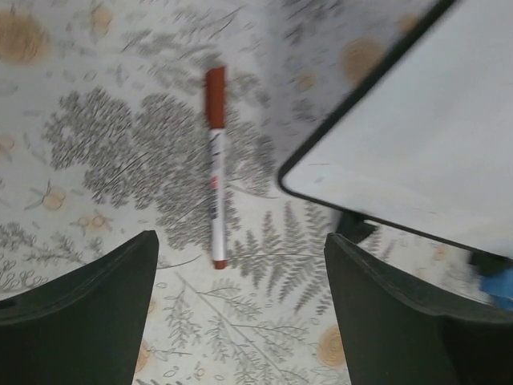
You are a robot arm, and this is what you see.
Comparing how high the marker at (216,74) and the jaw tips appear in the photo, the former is higher.
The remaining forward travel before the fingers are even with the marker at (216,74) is 13 cm.
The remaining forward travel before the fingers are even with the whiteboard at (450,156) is 6 cm.
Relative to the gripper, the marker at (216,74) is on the left.
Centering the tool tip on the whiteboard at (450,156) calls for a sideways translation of 12 cm right.
